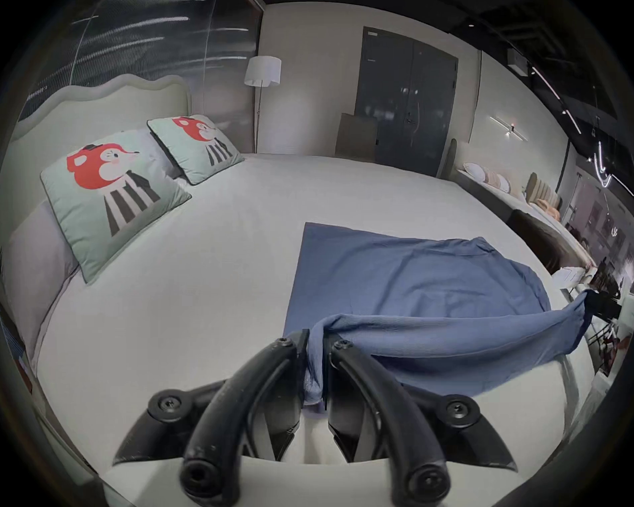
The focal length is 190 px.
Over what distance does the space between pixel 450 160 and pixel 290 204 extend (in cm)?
293.5

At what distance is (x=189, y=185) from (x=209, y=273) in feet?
1.793

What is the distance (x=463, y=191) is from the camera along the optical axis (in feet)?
3.153

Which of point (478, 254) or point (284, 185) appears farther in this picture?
point (284, 185)

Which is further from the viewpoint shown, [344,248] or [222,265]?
[344,248]

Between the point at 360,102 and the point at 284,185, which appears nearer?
the point at 284,185

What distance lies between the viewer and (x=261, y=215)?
0.451m

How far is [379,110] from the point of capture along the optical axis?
1.996 m

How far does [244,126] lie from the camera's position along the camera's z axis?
1889mm

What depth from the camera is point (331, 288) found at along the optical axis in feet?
0.946

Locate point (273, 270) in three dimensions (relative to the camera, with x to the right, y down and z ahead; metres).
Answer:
(-0.073, 0.029, 0.311)

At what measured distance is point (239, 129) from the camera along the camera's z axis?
180.3 cm

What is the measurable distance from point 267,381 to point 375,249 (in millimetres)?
339

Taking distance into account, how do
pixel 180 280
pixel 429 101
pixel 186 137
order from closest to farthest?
pixel 180 280
pixel 186 137
pixel 429 101

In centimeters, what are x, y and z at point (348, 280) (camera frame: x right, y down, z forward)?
(5.0, 4.4, 30.2)

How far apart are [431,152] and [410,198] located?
98.95 inches

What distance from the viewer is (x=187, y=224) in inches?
15.80

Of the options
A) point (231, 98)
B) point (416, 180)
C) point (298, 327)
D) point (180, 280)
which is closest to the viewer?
point (298, 327)

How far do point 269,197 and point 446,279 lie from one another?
1.649 ft

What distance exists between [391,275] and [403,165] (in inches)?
110.39

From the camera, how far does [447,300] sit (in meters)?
0.273

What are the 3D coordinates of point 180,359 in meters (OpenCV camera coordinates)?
(-0.175, 0.135, 0.177)

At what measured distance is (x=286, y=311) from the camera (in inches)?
9.98
